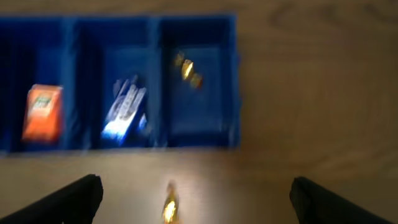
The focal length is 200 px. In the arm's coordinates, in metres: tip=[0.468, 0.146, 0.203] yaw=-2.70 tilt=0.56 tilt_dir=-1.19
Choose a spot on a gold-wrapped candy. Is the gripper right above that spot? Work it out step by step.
Gold-wrapped candy: pixel (187, 69)
Going straight down, the gripper lands at: (193, 143)
Offset right in the image ≈ -0.011 m
Offset up in the image ≈ 0.112 m
Image right, in the arm's axes = (cos(yaw), sin(yaw)) = (cos(-2.70), sin(-2.70)) = (-0.904, -0.427)
Image up, in the arm's axes = (-sin(yaw), cos(yaw)) = (0.427, -0.904)
Move = offset right · image right + offset up · image up = -0.011 · (-0.904, -0.427) + 0.112 · (0.427, -0.904) = (0.058, -0.097) m
Target = tip + move = (0.468, 0.146) + (0.058, -0.097) = (0.526, 0.049) m
Distance to move = √(0.058² + (-0.097)²) = 0.113 m
Lined up (within 0.02 m)? 0.113 ≥ 0.02, so no
